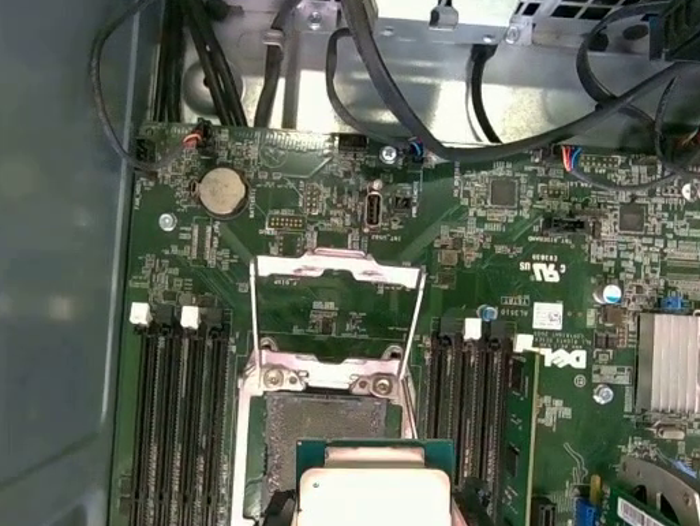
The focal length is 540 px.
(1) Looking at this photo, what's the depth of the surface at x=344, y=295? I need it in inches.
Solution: That's 9.3 inches.
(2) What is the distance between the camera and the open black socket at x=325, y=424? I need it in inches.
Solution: Roughly 9.0 inches.
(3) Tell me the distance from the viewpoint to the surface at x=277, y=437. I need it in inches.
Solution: 9.0 inches from the camera.
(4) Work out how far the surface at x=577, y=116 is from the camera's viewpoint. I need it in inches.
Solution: 10.2 inches, roughly.
